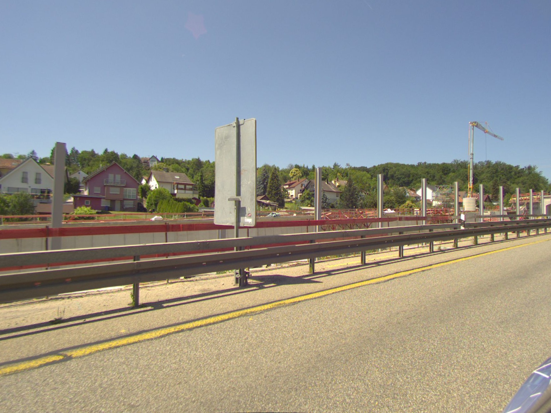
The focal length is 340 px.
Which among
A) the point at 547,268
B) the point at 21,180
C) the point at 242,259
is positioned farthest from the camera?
the point at 21,180

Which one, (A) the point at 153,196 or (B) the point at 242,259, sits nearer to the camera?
(B) the point at 242,259

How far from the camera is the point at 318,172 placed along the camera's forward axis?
15352mm

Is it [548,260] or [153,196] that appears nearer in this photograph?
[548,260]

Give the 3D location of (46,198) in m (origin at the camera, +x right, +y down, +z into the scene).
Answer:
(-44.36, -1.61, 65.36)

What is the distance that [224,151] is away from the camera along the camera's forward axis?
23.5ft

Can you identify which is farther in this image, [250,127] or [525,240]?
[525,240]

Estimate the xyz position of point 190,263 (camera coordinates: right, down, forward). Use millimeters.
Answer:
(-8407, 5402, 33616)

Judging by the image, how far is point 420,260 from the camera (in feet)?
31.3

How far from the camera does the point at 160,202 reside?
69.7m

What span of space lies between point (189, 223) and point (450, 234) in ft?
30.4

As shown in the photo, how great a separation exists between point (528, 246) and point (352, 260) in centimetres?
811

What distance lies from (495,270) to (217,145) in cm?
697

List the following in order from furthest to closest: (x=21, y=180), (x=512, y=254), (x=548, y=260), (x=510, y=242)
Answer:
1. (x=21, y=180)
2. (x=510, y=242)
3. (x=512, y=254)
4. (x=548, y=260)

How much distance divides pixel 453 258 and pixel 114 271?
1069 inches

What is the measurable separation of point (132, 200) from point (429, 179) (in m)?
68.0

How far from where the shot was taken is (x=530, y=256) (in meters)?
10.4

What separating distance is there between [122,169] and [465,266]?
3022 inches

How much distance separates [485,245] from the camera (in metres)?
13.3

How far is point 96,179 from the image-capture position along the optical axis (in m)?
71.7

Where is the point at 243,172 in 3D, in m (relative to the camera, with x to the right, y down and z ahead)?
(-0.65, -0.66, 6.77)

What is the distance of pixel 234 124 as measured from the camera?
6931 mm

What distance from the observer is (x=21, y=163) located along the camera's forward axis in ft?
214
